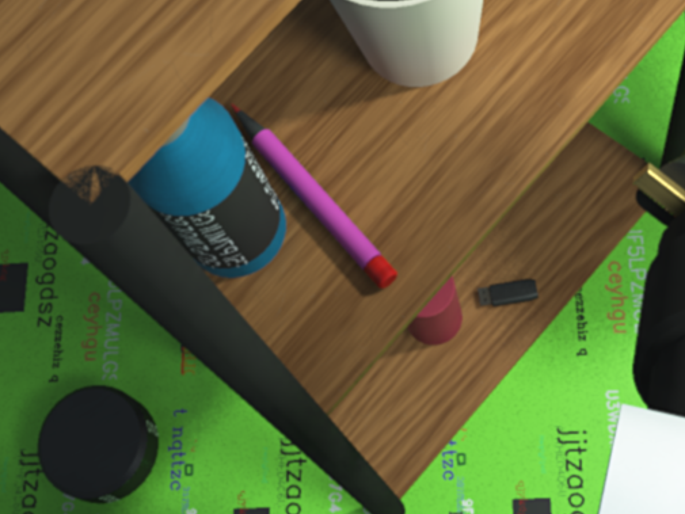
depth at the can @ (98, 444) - 0.859 metres
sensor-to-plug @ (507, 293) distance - 0.867 metres
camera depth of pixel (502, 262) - 0.885 metres
